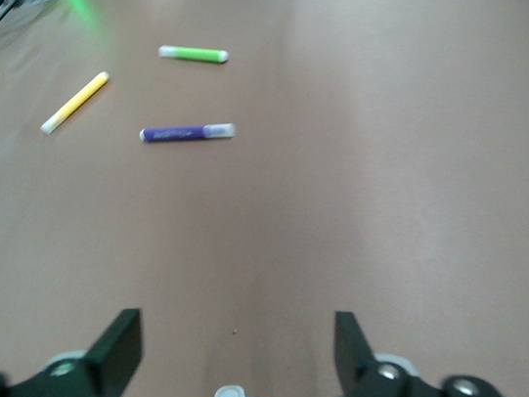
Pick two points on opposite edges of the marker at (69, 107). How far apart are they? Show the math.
Physical span ≈ 13.5 cm
Edges: (43, 131), (107, 73)
Apparent span = √((107 − 43)² + (131 − 73)²) = 86 px
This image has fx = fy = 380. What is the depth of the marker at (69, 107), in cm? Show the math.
Distance = focal length × physical span ÷ apparent span = 380 × 13.5 ÷ 86 = 59.7 cm
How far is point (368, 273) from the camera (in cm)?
31.9
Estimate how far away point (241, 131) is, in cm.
46.2
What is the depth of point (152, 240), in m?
0.404
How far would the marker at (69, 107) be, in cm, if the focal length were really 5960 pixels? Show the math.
Distance = focal length × physical span ÷ apparent span = 5960 × 13.5 ÷ 86 = 935.6 cm
